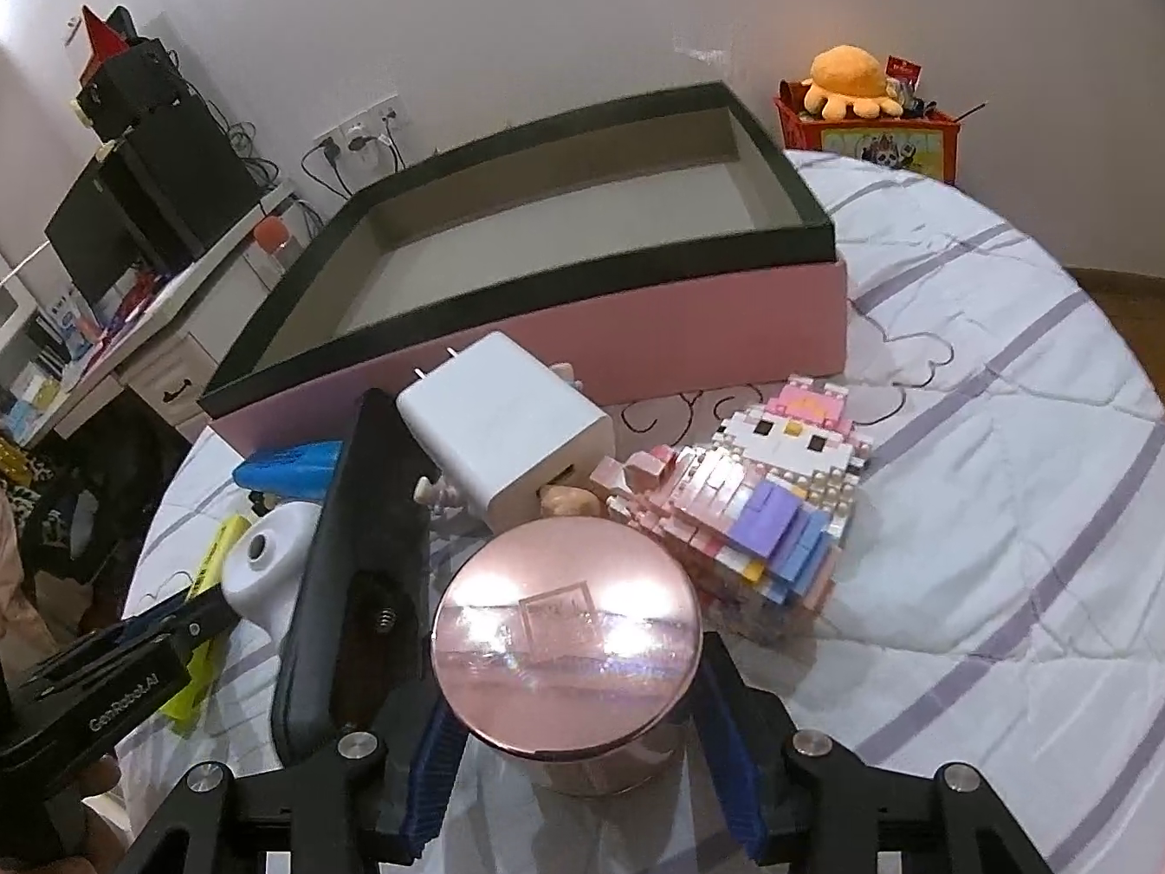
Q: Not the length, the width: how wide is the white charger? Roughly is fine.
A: I'd estimate 4 cm.
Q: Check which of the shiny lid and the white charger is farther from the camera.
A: The white charger.
